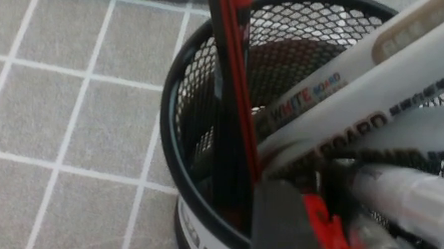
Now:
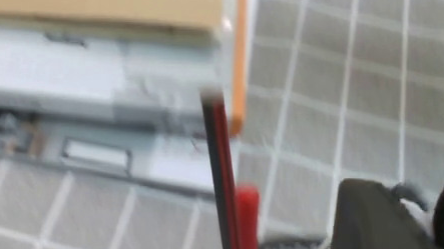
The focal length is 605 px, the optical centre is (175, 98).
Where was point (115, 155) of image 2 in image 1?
out of view
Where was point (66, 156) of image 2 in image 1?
out of view
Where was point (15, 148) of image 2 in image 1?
out of view
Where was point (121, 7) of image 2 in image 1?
out of view
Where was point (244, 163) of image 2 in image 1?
out of view
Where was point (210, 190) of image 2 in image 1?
out of view
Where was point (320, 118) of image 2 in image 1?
out of view
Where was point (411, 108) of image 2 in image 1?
out of view
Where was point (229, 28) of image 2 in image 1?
out of view
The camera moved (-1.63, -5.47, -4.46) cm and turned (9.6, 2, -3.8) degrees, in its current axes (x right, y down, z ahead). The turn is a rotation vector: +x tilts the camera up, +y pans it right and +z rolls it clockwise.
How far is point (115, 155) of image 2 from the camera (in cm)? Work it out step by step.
In image 1: out of view, so can't triangulate
Depth by eye ≈ 37.1 cm
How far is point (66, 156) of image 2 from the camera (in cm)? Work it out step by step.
In image 1: out of view, so can't triangulate
Depth by eye ≈ 36.8 cm
